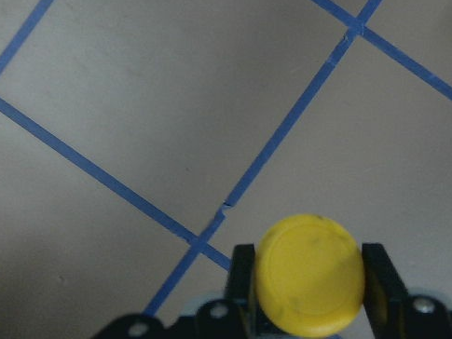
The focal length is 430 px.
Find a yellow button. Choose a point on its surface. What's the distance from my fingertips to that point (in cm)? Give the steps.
Where the fingertips would meet: at (307, 271), depth ≈ 16.0 cm
Yellow button: at (312, 278), depth ≈ 14.0 cm
Forward = object depth − fingertip depth = 14.0 − 16.0 = -2.0 cm
Right of the fingertips ≈ 0.0 cm
Down from the fingertips ≈ -0.5 cm
Distance = √(forward² + right² + down²) = √((-2.0)² + 0.0² + (-0.5)²) = 2.1 cm
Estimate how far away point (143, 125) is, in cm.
38.6
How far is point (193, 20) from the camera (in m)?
0.386
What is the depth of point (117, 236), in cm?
38.6
